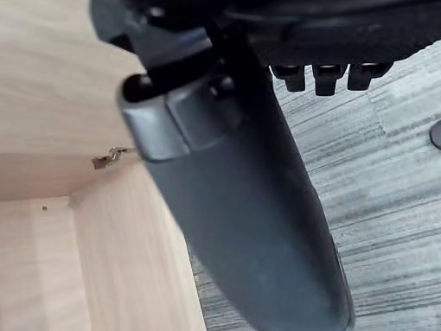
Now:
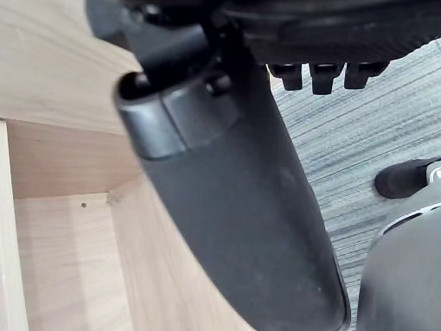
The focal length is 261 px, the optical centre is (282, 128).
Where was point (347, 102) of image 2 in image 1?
hidden
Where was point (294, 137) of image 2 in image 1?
hidden
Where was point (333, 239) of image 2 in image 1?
hidden
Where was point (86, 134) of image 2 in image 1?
[26, 156]
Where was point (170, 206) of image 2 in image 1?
on the gripper
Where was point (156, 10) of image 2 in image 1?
on the gripper
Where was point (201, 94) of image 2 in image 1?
on the gripper
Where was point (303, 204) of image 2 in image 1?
on the gripper
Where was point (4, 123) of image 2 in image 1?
out of view
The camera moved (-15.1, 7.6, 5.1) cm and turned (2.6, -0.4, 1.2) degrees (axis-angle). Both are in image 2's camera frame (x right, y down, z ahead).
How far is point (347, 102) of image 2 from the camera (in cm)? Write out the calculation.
Same point in image 1: hidden, so can't triangulate
Depth ≈ 61.5 cm
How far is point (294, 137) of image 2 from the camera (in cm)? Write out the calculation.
Same point in image 1: hidden, so can't triangulate
Depth ≈ 65.7 cm
